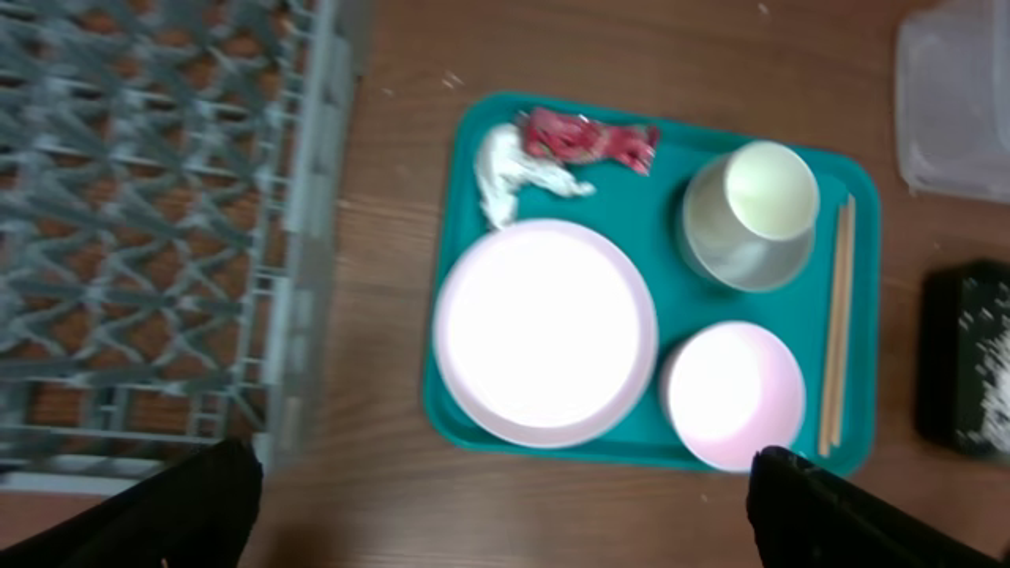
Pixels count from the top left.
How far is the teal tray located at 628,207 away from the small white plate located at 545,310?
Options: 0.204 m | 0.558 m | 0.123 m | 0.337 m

0.123 m

